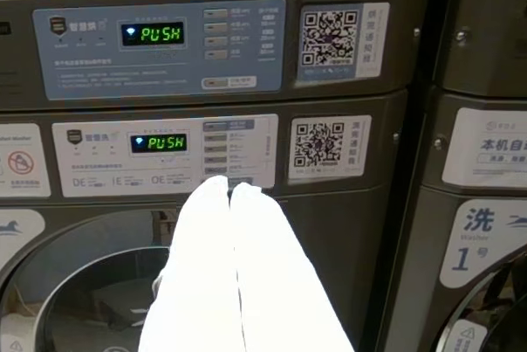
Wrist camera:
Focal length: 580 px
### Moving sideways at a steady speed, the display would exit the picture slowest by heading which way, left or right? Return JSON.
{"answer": "right"}

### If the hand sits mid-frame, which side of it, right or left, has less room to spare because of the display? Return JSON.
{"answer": "left"}

